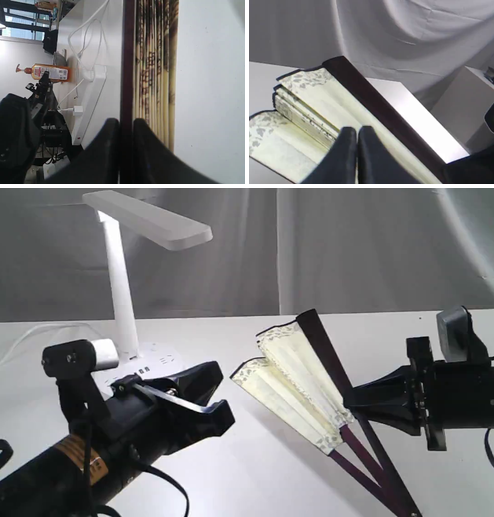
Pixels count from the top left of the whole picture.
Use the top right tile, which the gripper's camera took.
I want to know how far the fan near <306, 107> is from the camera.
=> about 10.8 in
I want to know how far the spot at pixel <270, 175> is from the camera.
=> about 13.8 in
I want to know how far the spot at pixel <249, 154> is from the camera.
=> about 9.8 in
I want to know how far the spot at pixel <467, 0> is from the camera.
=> about 69.2 in
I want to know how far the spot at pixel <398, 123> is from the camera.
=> about 12.0 in
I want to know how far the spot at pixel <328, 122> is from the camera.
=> about 10.4 in
